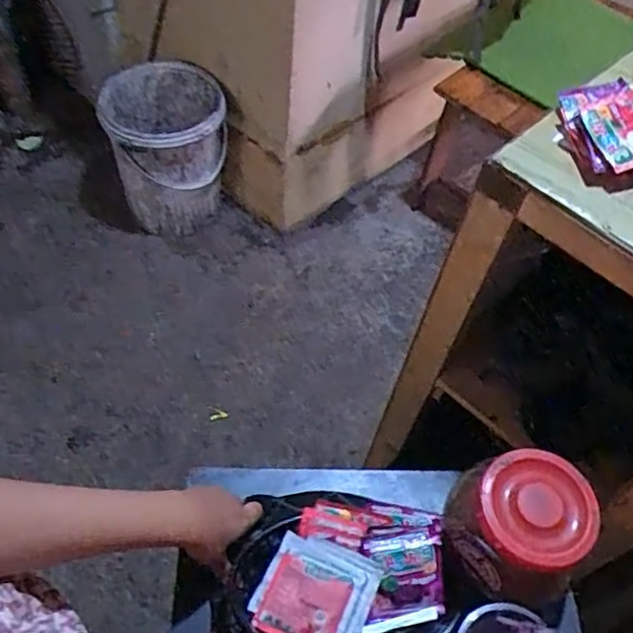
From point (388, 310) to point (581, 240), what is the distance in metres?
1.06

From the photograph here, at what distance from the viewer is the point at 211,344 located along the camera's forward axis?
153.9 cm

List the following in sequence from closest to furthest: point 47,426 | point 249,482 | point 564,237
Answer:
1. point 564,237
2. point 249,482
3. point 47,426

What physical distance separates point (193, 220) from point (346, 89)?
1.621ft

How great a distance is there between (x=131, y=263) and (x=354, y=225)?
582mm

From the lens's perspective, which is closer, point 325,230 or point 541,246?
point 541,246

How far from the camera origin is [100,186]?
1.69m

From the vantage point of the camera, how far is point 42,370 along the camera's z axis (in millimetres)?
1452

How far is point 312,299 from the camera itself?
1.63 meters

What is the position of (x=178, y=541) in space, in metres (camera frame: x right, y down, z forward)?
(-0.114, 0.185, 0.546)

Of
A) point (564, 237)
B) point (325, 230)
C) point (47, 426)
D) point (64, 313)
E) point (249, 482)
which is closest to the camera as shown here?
point (564, 237)

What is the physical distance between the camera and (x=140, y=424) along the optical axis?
4.703ft

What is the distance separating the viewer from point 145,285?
5.266 feet

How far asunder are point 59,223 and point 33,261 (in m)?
0.13

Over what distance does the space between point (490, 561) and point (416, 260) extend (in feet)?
3.99

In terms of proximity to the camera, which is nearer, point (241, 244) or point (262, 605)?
point (262, 605)

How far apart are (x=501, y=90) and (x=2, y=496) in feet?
4.57

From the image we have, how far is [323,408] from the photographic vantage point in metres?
1.49

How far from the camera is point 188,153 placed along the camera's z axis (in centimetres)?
143.9

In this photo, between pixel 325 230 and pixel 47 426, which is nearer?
pixel 47 426

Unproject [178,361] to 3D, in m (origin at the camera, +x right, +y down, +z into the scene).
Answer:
(-0.314, 0.101, 1.507)

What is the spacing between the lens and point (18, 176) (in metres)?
1.70

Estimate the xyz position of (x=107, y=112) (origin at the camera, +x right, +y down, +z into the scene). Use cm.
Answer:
(-45.3, -44.2, 143.7)
